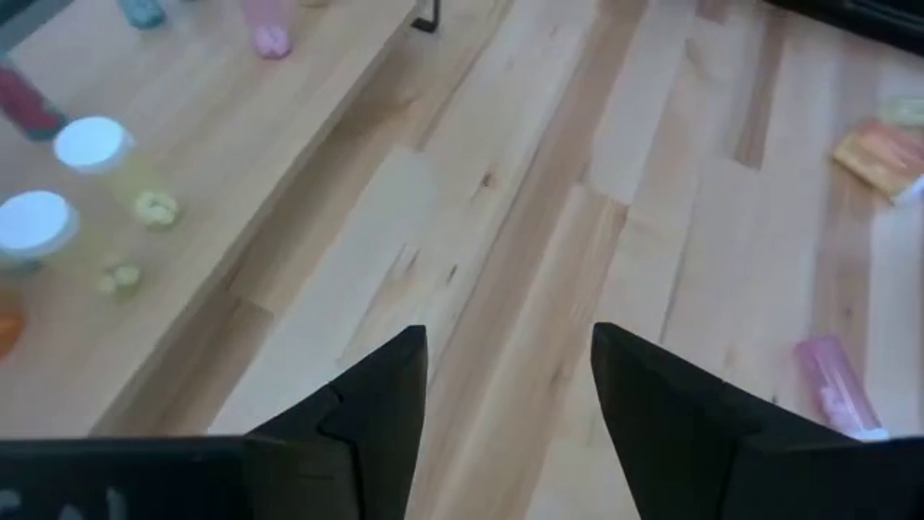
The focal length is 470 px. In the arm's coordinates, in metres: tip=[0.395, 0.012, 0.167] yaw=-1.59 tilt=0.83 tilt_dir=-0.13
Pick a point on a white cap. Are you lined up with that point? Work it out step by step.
White cap: pixel (39, 218)
Going straight down, the gripper lands at: (449, 439)
Error right in the picture ≈ -0.170 m
Error up in the picture ≈ 0.066 m
Picture right, in the arm's axes = (cos(yaw), sin(yaw)) = (cos(-1.59), sin(-1.59)) = (-0.019, -1.000)
Picture up, in the arm's axes = (-sin(yaw), cos(yaw)) = (1.000, -0.019)
Move = error right * picture right + error up * picture up = -0.170 * (-0.019, -1.000) + 0.066 * (1.000, -0.019) = (0.069, 0.169) m
New position = tip + move = (0.395, 0.012) + (0.069, 0.169) = (0.464, 0.181) m
Length of the move = sqrt(0.069^2 + 0.169^2) = 0.183 m
Lined up (within 0.02 m)? 0.183 >= 0.02, so no
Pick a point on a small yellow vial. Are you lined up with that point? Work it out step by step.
Small yellow vial: pixel (94, 143)
Going straight down, the gripper lands at: (449, 439)
Error right in the picture ≈ -0.162 m
Error up in the picture ≈ 0.103 m
Picture right, in the arm's axes = (cos(yaw), sin(yaw)) = (cos(-1.59), sin(-1.59)) = (-0.019, -1.000)
Picture up, in the arm's axes = (-sin(yaw), cos(yaw)) = (1.000, -0.019)
Move = error right * picture right + error up * picture up = -0.162 * (-0.019, -1.000) + 0.103 * (1.000, -0.019) = (0.106, 0.160) m
New position = tip + move = (0.395, 0.012) + (0.106, 0.160) = (0.501, 0.172) m
Length of the move = sqrt(0.106^2 + 0.160^2) = 0.192 m
Lined up (within 0.02 m)? 0.192 >= 0.02, so no
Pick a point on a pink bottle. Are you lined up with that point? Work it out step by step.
Pink bottle: pixel (842, 402)
Going straight down, the gripper lands at: (449, 439)
Error right in the picture ≈ 0.244 m
Error up in the picture ≈ 0.023 m
Picture right, in the arm's axes = (cos(yaw), sin(yaw)) = (cos(-1.59), sin(-1.59)) = (-0.019, -1.000)
Picture up, in the arm's axes = (-sin(yaw), cos(yaw)) = (1.000, -0.019)
Move = error right * picture right + error up * picture up = 0.244 * (-0.019, -1.000) + 0.023 * (1.000, -0.019) = (0.018, -0.244) m
New position = tip + move = (0.395, 0.012) + (0.018, -0.244) = (0.413, -0.232) m
Length of the move = sqrt(0.018^2 + (-0.244)^2) = 0.245 m
Lined up (within 0.02 m)? 0.245 >= 0.02, so no
